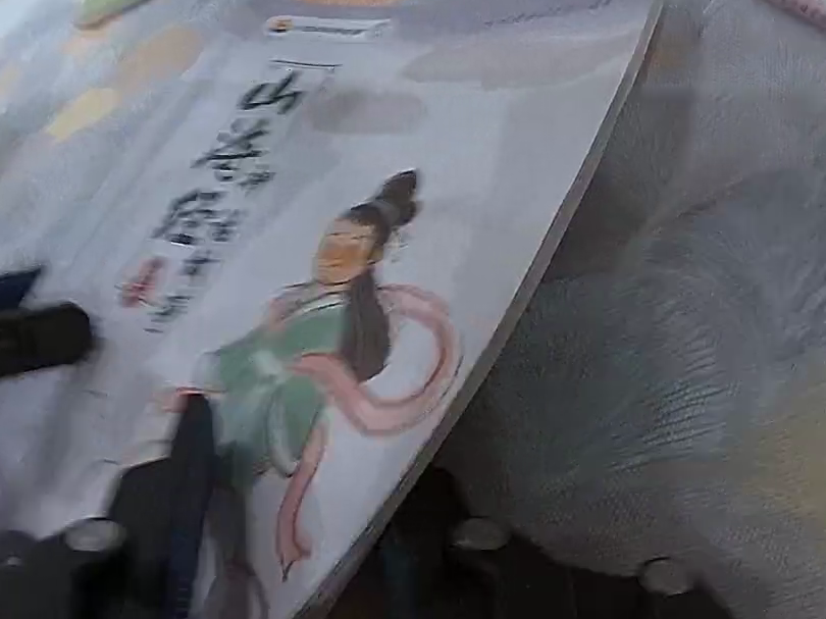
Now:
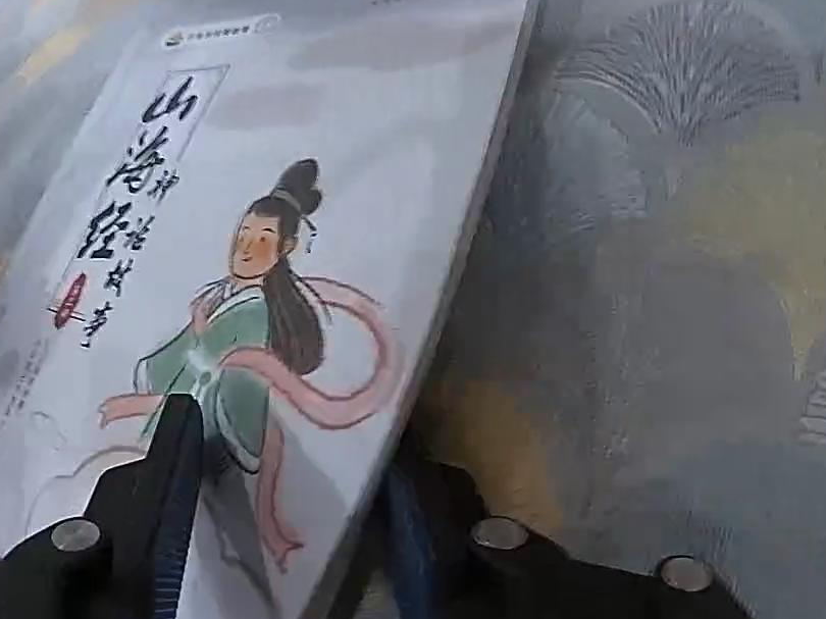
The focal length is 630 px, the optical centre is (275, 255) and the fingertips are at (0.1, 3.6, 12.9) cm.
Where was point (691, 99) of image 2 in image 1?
[800, 309]
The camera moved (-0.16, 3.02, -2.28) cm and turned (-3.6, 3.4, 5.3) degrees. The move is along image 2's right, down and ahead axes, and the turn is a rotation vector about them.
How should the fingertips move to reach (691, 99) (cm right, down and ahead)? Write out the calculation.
Same point in image 1: (800, 309)
Lens distortion: too large to triangulate
Estimated depth ≈ 11.4 cm
Right of the camera ≈ 9.2 cm
Down from the camera ≈ -3.4 cm
Offset = (right, down, depth) − fingertips = (9.2, -3.4, 11.4) − (0.1, 3.6, 12.9) = (9.1, -7.0, -1.5) cm
Between the fingers? no
